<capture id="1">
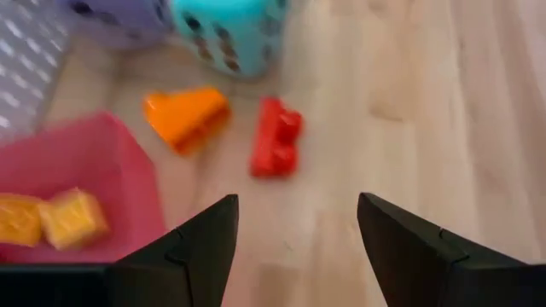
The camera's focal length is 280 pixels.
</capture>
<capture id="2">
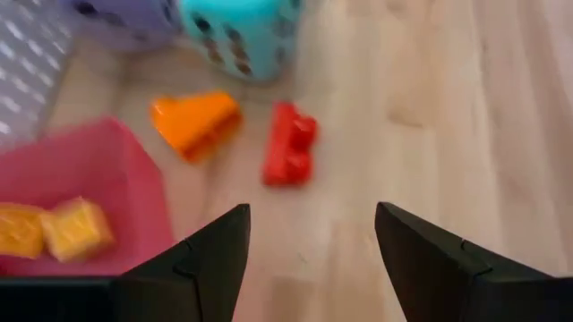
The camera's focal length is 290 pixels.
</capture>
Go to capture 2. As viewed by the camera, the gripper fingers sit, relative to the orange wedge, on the right.
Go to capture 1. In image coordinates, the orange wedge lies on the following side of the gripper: left.
